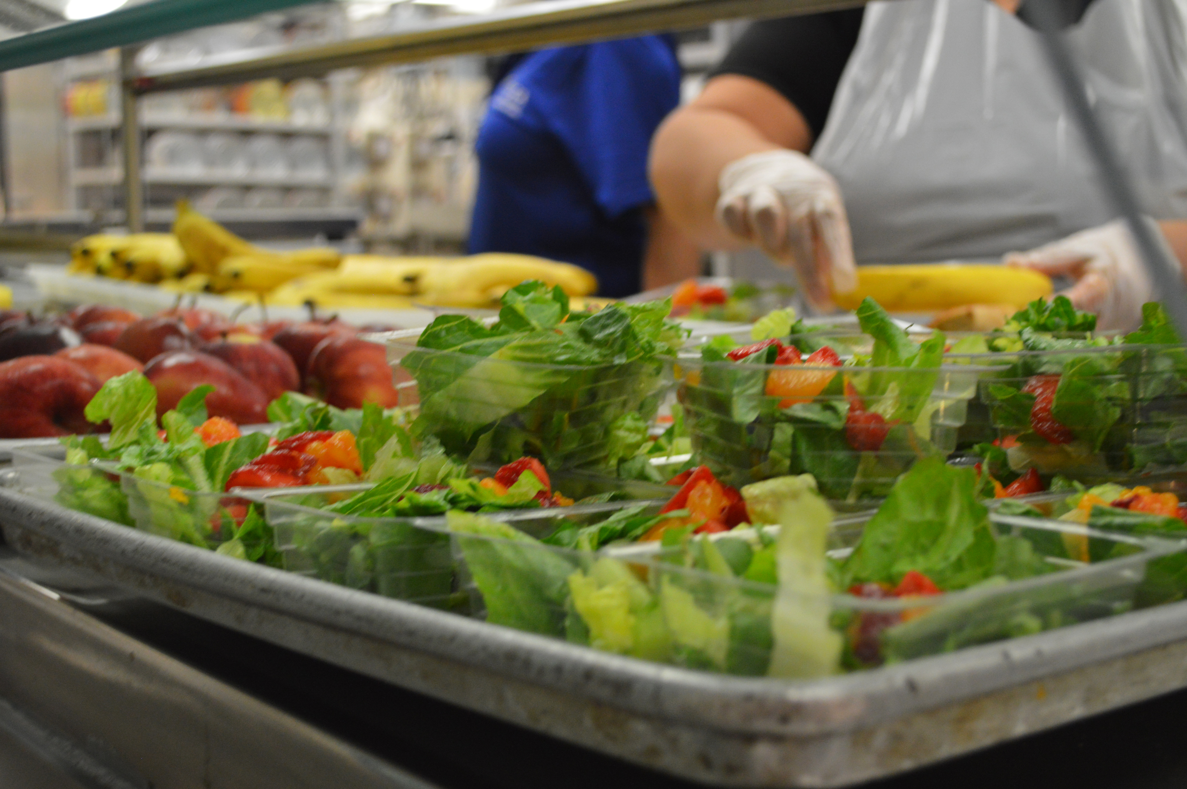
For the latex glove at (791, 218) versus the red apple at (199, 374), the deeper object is the latex glove.
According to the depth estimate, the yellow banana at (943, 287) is 38 inches from the camera.
